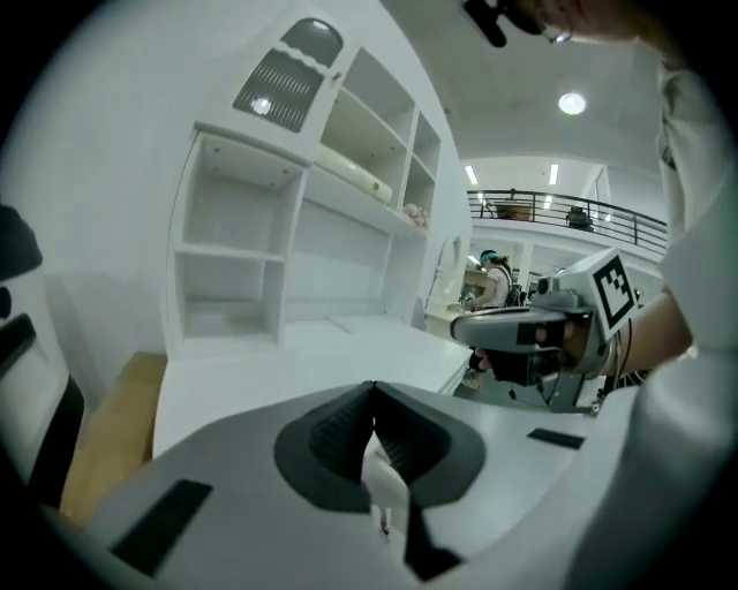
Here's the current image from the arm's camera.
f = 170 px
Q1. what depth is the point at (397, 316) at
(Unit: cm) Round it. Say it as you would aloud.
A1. One hundred centimetres

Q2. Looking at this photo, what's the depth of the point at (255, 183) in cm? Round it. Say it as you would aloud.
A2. Forty-five centimetres

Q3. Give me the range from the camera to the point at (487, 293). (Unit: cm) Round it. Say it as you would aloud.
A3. One hundred forty-eight centimetres

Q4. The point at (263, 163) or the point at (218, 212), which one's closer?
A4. The point at (263, 163)

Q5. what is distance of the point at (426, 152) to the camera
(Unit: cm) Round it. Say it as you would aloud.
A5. Eighty-one centimetres

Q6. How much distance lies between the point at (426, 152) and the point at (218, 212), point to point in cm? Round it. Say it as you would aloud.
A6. One hundred six centimetres

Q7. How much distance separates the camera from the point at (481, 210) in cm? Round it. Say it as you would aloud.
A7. Three hundred forty-eight centimetres

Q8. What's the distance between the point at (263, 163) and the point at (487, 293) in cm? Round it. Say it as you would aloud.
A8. One hundred eighty-two centimetres

